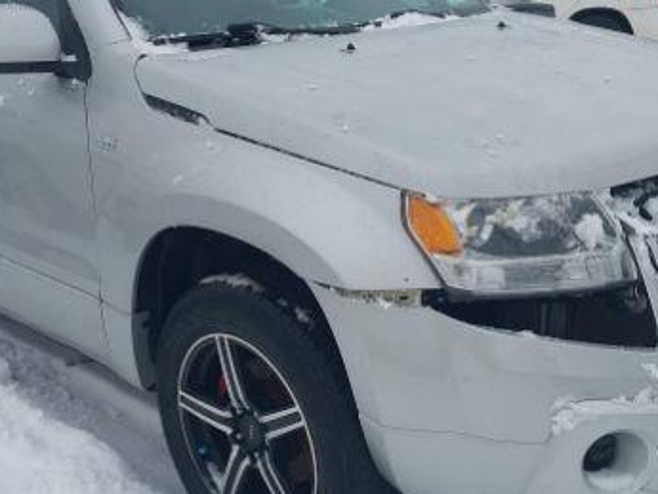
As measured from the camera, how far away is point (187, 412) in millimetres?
3019

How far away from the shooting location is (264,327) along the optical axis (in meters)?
2.66

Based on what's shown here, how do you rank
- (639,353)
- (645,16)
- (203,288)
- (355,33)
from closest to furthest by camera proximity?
(639,353), (203,288), (355,33), (645,16)

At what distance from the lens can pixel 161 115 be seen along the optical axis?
290 centimetres

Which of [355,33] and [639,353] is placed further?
[355,33]

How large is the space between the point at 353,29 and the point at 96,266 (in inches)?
42.1

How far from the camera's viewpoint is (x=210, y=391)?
9.85ft

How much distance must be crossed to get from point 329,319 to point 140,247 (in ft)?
2.36

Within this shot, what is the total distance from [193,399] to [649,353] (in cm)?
123

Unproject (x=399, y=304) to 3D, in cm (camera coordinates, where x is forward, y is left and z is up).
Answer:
(240, -15, -12)

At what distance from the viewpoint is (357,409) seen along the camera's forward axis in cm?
254

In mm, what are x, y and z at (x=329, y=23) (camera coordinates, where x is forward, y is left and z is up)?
(3425, 0, 695)

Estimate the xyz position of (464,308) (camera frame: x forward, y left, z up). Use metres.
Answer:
(2.43, -0.30, -0.13)

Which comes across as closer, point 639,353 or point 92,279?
point 639,353

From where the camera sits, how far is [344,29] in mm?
3390

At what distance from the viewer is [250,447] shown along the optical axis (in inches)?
113

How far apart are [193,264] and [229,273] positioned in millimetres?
254

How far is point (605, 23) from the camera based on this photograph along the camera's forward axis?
488 inches

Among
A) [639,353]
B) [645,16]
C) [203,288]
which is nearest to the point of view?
[639,353]

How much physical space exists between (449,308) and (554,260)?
0.82 feet

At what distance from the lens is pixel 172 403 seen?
305 cm

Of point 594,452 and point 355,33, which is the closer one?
point 594,452

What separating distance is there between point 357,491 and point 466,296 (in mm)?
574
